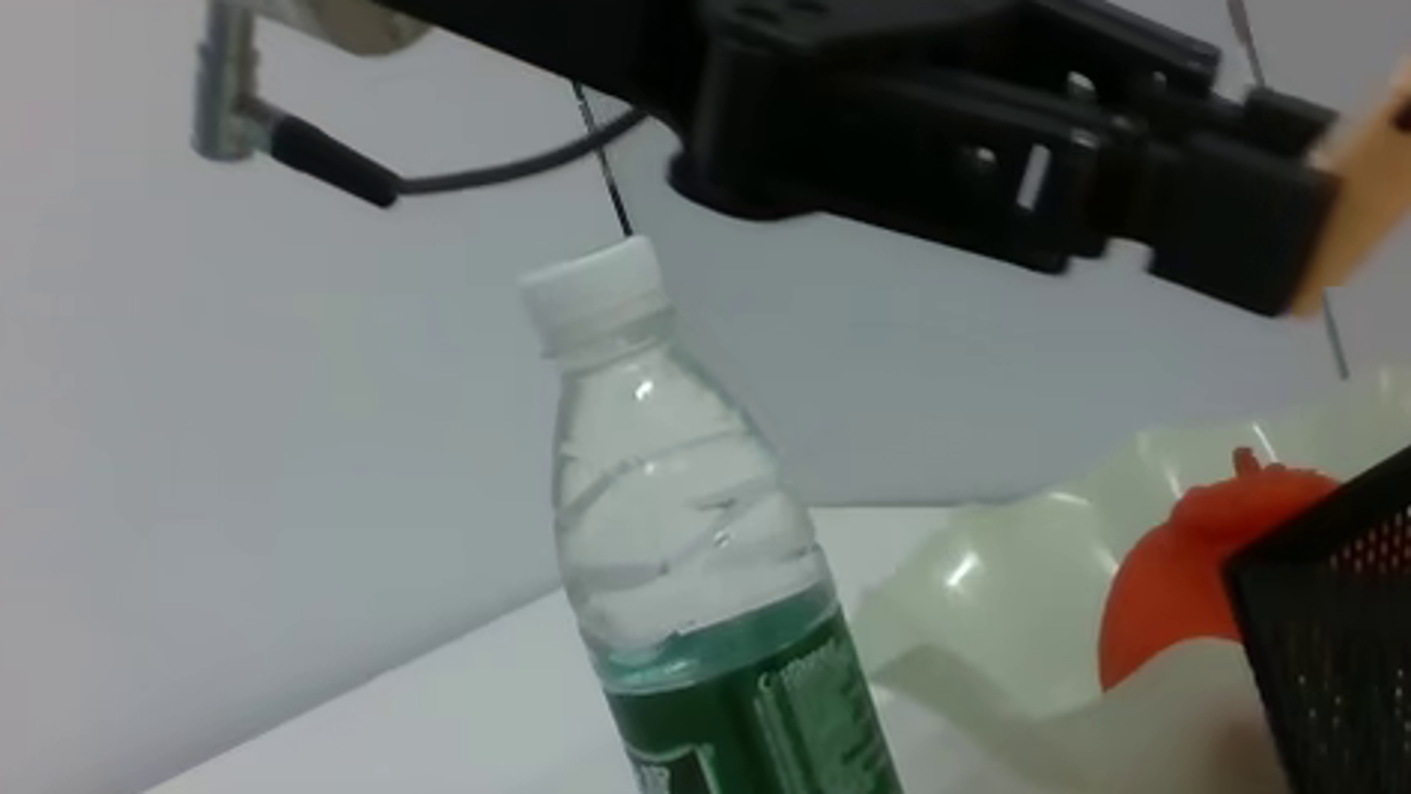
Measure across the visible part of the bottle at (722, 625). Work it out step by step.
Real size ≈ 5.9 cm
Edge pixels: (598, 670), (834, 586)
Size in pixels = √((834 − 598)² + (670 − 586)²) = 251 px
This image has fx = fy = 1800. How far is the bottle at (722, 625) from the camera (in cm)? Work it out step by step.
Depth = focal length × real size ÷ size in pixels = 1800 × 5.9 ÷ 251 = 42.3 cm
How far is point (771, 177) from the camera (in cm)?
28.3
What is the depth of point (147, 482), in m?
0.847
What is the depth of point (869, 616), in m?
0.528
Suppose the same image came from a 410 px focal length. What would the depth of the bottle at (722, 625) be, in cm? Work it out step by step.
Depth = focal length × real size ÷ size in pixels = 410 × 5.9 ÷ 251 = 9.6 cm
